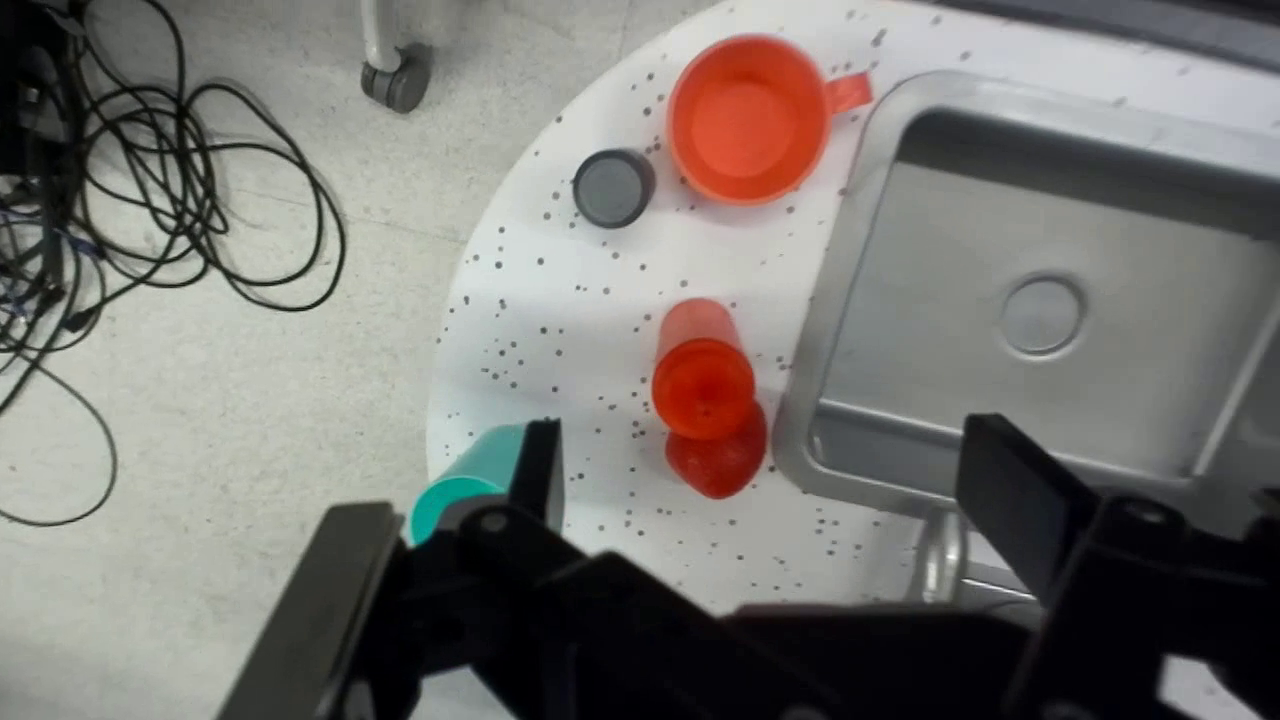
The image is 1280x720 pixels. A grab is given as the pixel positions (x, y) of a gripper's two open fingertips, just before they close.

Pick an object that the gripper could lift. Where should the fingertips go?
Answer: [[709, 19], [778, 221]]

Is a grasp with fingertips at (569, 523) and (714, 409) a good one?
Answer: No

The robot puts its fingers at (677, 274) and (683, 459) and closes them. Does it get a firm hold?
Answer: Yes

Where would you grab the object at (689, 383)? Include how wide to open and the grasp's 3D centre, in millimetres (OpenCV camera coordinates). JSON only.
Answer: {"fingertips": [[630, 364], [780, 376]], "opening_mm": 58, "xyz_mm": [26, 4, 285]}

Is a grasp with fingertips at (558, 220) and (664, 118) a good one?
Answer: Yes

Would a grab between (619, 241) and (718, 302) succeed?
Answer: No

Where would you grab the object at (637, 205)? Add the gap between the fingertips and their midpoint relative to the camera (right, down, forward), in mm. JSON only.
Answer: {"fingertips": [[592, 125], [649, 241]], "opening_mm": 50, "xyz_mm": [-7, -69, 289]}

